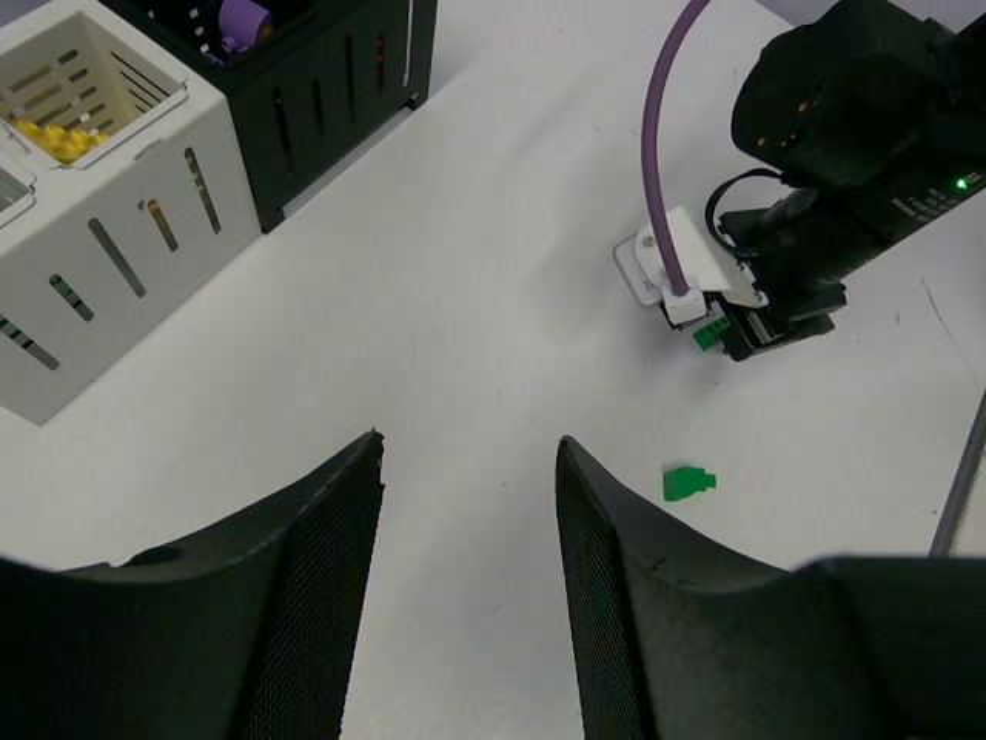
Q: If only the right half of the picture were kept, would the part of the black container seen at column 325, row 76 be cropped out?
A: yes
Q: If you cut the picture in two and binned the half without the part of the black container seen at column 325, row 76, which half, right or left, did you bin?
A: right
